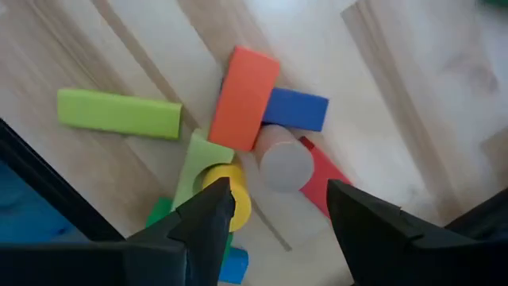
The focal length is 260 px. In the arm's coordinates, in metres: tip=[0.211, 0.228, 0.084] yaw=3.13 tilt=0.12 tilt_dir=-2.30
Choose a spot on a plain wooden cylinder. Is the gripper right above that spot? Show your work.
Plain wooden cylinder: at (282, 156)
Spot straight below the gripper: (272, 161)
Gap right in the picture ≈ 0.006 m
Gap up in the picture ≈ 0.003 m
Picture right, in the arm's axes = (cos(yaw), sin(yaw)) = (cos(3.13), sin(3.13)) = (-1.000, 0.012)
Picture up, in the arm's axes = (-sin(yaw), cos(yaw)) = (-0.012, -1.000)
Move = gap right × picture right + gap up × picture up = 0.006 × (-1.000, 0.012) + 0.003 × (-0.012, -1.000) = (-0.006, -0.003) m
Goal = tip + move = (0.211, 0.228) + (-0.006, -0.003) = (0.205, 0.225) m
Length of the move = √((-0.006)² + (-0.003)²) = 0.007 m
Lined up (within 0.02 m)? 0.007 < 0.02, so yes
